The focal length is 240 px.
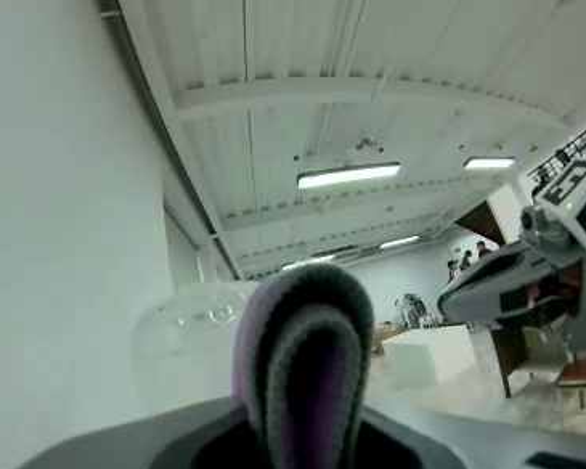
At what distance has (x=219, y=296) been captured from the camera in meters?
0.318

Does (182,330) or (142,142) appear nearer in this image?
(182,330)

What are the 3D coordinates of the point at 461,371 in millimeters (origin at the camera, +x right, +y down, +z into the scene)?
(2224, 1755, 2434)

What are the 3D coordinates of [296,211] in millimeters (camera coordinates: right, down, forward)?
(43, -329, 3391)

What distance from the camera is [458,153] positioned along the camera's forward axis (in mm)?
3162

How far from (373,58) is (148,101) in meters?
1.635

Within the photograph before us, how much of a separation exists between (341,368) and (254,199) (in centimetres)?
305.1

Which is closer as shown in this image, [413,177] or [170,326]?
[170,326]

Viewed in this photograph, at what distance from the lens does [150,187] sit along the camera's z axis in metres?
1.294

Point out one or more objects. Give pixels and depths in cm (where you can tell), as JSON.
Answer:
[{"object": "cloth", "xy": [307, 389]}, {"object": "bottle", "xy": [187, 334], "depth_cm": 26.8}]

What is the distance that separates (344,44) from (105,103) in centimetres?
150.8

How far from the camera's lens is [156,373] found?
0.826ft

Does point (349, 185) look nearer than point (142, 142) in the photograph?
No

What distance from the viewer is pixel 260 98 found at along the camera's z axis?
1.540m

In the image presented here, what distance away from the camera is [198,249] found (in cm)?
297.4

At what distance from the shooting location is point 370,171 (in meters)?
2.473

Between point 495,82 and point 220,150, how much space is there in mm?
2889

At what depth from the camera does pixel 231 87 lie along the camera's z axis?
154.2cm
